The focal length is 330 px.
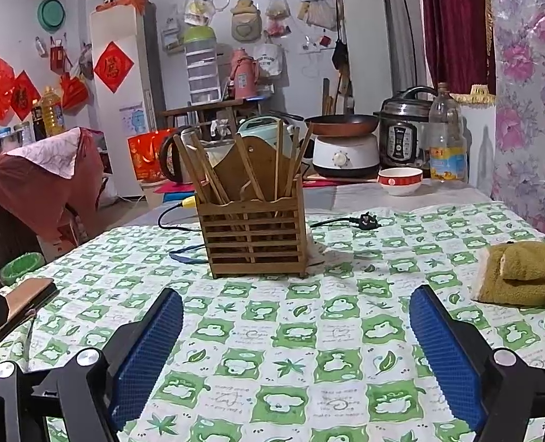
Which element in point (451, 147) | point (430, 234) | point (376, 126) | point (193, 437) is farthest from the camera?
point (376, 126)

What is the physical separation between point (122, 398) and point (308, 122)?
3.389 ft

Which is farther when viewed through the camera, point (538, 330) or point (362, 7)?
point (362, 7)

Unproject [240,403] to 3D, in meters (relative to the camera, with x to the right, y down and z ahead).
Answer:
(-0.030, 0.156, 0.246)

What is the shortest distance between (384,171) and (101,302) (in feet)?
2.456

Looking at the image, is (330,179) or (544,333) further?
(330,179)

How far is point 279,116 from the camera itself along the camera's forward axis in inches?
42.09

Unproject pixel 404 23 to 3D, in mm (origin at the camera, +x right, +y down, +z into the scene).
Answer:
(955, -1459, 1938)

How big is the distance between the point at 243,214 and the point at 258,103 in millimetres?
1957

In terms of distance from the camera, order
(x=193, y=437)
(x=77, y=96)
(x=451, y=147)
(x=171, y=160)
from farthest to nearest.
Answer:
1. (x=77, y=96)
2. (x=171, y=160)
3. (x=451, y=147)
4. (x=193, y=437)

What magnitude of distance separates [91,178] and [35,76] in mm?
1358

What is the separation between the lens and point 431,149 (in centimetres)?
80.9

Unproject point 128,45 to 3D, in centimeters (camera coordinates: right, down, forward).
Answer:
(-120.2, -139.7, 217.2)

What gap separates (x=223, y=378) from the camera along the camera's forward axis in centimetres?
27.8

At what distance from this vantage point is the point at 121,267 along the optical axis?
544 mm

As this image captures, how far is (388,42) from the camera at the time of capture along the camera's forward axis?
199.9cm

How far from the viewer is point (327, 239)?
577mm

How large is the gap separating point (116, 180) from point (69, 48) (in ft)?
4.856

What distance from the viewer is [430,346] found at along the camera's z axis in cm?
8.7

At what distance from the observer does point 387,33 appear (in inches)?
77.60

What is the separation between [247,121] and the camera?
1.106 m

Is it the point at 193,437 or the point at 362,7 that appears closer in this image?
the point at 193,437

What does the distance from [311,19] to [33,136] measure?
215.5 centimetres
